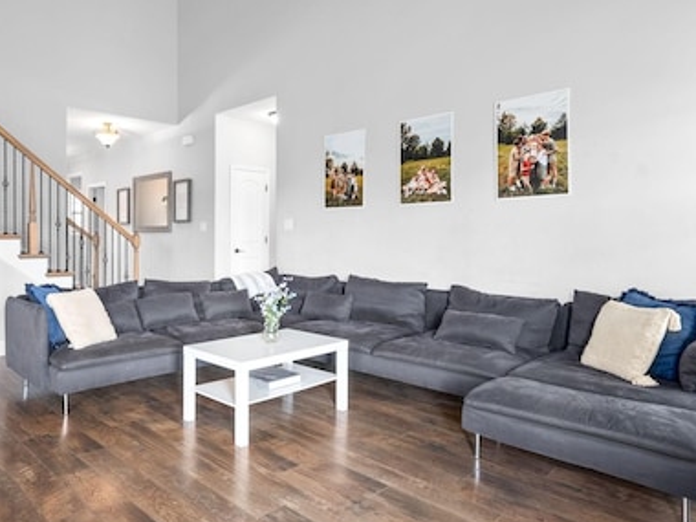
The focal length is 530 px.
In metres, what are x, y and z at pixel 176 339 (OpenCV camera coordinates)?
(-1.32, 0.60, 3.94)

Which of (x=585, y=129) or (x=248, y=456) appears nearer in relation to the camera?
(x=248, y=456)

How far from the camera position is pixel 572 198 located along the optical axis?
426cm

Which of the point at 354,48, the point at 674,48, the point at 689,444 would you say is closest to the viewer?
the point at 689,444

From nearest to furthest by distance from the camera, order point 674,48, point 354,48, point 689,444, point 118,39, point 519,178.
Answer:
point 689,444 → point 674,48 → point 519,178 → point 354,48 → point 118,39

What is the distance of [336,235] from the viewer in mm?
5663

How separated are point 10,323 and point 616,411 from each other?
383cm

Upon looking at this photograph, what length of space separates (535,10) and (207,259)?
463 cm

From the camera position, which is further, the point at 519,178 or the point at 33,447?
the point at 519,178

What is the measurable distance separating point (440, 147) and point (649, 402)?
2.66 metres

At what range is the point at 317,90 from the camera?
5.70 m

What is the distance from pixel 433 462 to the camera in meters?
2.99

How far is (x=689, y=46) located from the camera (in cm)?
376

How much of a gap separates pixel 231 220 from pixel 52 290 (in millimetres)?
3445

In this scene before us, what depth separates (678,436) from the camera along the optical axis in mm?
2519

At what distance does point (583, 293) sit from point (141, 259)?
20.7 feet

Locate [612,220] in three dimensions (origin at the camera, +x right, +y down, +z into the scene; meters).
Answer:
(1.80, -0.30, 4.10)

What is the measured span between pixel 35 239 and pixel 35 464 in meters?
2.99

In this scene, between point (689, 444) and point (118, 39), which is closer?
point (689, 444)

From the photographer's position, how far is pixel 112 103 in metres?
6.45

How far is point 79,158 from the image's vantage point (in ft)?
32.5

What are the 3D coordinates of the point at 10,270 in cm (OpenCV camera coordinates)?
(-333, 10, 477)

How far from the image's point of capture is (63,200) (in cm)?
591
